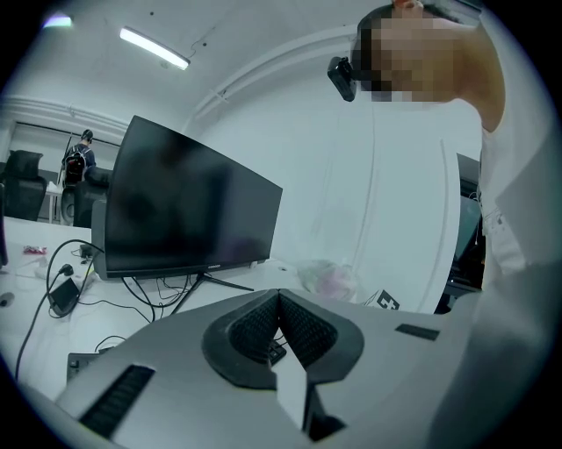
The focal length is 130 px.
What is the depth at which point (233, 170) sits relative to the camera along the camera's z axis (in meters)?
0.400

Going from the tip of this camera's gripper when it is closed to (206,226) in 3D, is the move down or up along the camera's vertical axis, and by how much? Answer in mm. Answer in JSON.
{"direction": "up", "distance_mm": 48}

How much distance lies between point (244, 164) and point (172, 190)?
1385 mm

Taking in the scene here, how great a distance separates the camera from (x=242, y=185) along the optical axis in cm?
44.9

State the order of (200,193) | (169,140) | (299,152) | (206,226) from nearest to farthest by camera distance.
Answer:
(169,140) → (200,193) → (206,226) → (299,152)

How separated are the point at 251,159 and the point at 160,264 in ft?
4.725

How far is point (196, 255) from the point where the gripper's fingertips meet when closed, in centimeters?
36.0

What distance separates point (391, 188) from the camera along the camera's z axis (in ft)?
2.224

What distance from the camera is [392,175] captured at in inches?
26.58

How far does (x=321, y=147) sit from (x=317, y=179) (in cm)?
28.3

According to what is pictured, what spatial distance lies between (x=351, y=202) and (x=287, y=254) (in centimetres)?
62.8

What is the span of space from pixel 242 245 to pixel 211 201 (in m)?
0.220

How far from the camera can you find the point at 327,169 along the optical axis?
0.932 meters

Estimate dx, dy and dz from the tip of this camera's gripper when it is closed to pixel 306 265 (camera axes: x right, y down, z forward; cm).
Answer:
(14.4, 17.7, 61.9)

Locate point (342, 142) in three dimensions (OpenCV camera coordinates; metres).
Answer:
(0.489, -0.638, 0.868)

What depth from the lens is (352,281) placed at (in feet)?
1.849

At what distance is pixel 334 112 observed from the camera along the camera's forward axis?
2.986ft

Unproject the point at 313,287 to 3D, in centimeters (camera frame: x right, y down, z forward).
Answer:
(16.5, 30.6, 60.5)

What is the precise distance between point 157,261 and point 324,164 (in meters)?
1.108

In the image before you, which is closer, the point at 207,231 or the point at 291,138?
the point at 207,231

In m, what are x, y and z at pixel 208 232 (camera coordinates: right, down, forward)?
(-0.218, 0.024, 0.379)

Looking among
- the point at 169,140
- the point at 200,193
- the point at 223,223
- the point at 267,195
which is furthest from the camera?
the point at 267,195

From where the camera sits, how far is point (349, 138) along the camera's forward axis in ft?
2.761

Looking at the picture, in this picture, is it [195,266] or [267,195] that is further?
[267,195]

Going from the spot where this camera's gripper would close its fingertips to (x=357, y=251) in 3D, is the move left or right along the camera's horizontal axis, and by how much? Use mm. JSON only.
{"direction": "right", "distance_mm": 497}

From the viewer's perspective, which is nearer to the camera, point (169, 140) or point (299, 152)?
point (169, 140)

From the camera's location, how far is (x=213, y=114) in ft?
7.338
